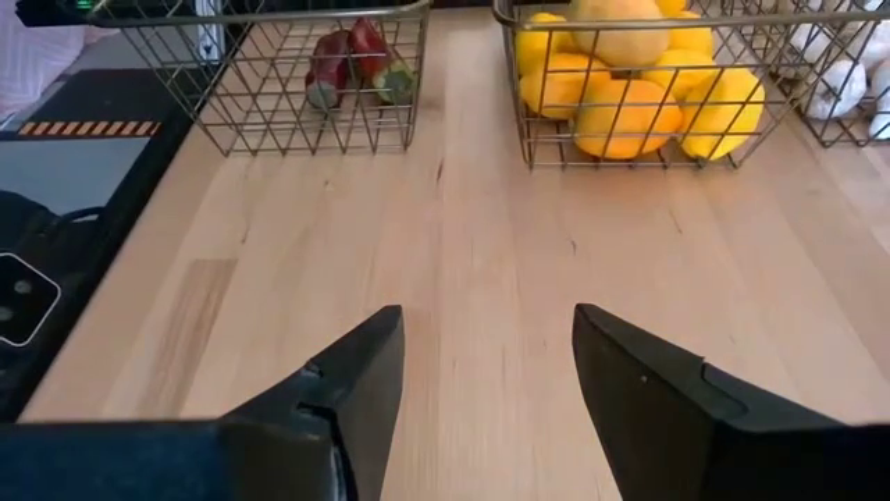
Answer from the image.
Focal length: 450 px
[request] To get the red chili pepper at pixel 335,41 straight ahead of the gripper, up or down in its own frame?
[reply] For pointing at the red chili pepper at pixel 335,41, the required vertical shift in the gripper frame is up.
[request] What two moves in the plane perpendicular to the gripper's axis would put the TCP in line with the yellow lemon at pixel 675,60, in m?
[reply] Aligning the claw with the yellow lemon at pixel 675,60 in gripper coordinates takes 0.147 m right and 0.068 m up.
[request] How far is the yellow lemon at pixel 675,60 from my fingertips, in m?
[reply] Estimated at 0.289 m.
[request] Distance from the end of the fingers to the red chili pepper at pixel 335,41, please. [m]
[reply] About 0.384 m from the red chili pepper at pixel 335,41.
